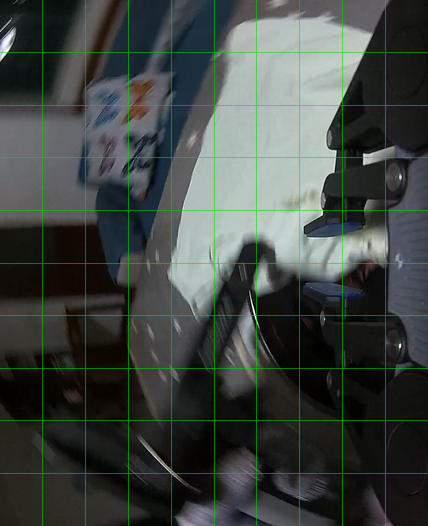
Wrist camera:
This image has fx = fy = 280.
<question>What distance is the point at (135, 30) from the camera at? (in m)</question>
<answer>Roughly 1.123 metres.</answer>
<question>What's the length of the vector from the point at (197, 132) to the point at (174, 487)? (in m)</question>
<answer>Roughly 0.396 metres.</answer>
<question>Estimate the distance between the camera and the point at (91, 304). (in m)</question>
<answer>Roughly 2.640 metres.</answer>
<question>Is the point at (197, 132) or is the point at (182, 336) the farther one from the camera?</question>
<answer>The point at (182, 336).</answer>
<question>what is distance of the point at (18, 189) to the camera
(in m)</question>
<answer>Roughly 1.595 metres.</answer>
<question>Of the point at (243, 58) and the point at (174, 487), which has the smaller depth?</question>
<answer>The point at (174, 487).</answer>
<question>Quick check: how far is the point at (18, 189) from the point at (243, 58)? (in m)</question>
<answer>Roughly 1.953 metres.</answer>
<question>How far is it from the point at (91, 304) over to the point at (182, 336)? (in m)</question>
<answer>Roughly 2.526 metres.</answer>
